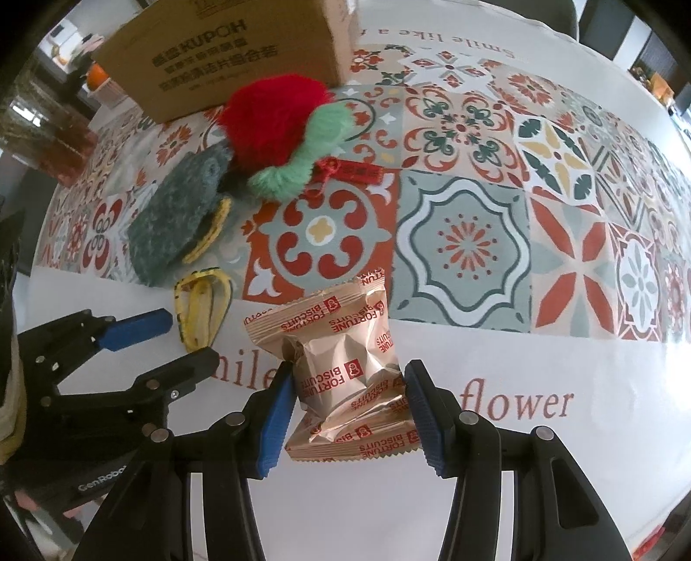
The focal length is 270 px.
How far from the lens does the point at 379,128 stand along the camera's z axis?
180 mm

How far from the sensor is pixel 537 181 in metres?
0.15

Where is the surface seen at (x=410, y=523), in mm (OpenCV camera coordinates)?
(43, 161, 120)

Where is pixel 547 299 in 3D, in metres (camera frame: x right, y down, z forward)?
(0.132, 0.010, 0.138)

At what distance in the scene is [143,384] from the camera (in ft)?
0.30

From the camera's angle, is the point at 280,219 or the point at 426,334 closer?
the point at 426,334

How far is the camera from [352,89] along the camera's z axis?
195 mm

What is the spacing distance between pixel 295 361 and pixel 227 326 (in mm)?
83

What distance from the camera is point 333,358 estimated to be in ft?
0.33

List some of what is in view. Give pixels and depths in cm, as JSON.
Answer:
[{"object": "small red tag", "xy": [353, 171], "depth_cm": 17.3}, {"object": "patterned tablecloth", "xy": [463, 241], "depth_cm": 15.4}]

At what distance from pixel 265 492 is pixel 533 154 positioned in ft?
1.07

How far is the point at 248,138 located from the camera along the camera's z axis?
130 mm

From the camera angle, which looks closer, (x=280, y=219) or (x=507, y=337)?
(x=507, y=337)

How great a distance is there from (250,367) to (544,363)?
19.0cm

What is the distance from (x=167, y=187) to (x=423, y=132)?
19.9 centimetres

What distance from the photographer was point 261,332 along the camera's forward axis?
0.373 ft

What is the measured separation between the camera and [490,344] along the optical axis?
13.9cm

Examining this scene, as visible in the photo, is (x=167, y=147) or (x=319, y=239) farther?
(x=167, y=147)
